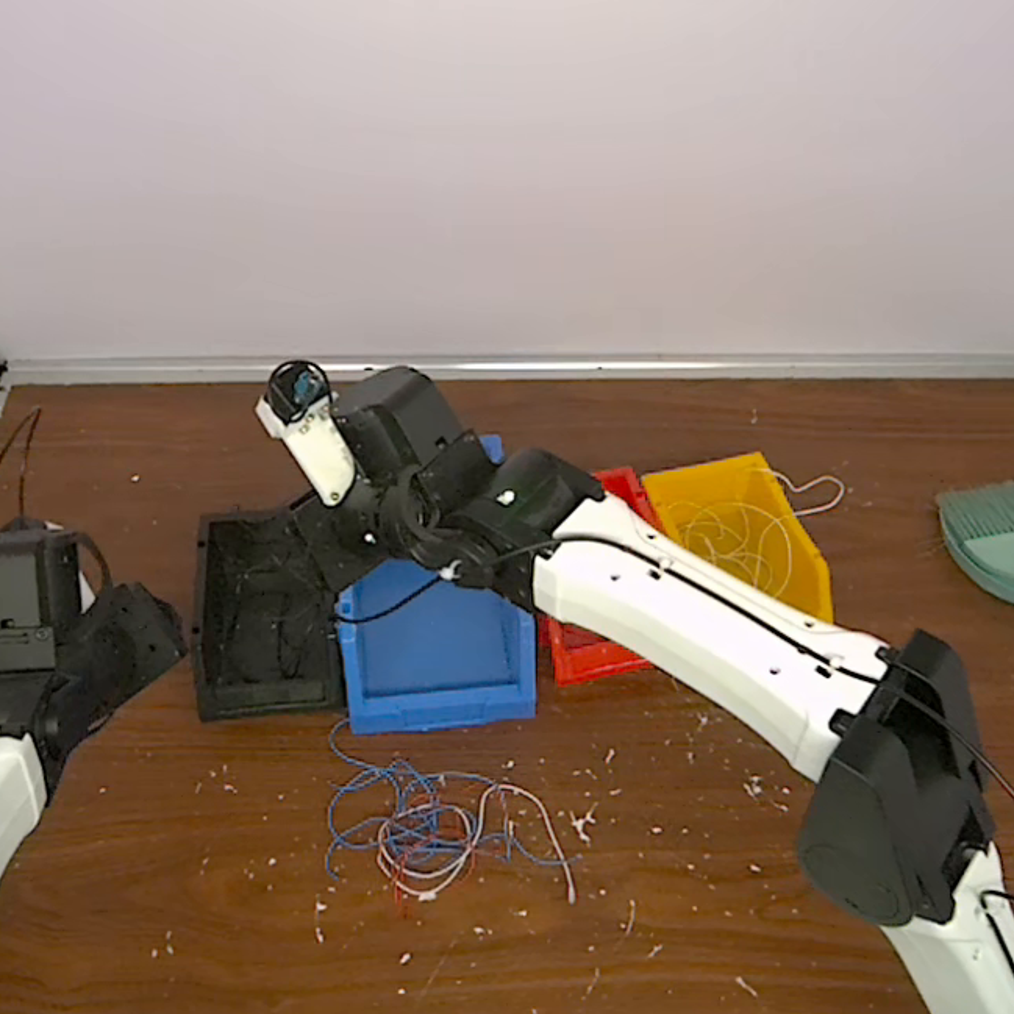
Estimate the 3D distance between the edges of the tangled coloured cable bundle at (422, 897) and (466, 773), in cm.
10.2
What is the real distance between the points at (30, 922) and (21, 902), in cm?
2.2
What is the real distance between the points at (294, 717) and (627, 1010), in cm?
35.2
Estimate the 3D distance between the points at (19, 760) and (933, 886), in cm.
45.8
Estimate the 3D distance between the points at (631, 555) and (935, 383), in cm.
78.2
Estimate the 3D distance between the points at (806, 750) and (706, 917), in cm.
38.3
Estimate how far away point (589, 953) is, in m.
0.850
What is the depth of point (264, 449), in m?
0.779
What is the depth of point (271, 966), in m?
0.849
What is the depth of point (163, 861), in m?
0.899
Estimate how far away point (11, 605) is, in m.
0.659
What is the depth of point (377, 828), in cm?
89.8
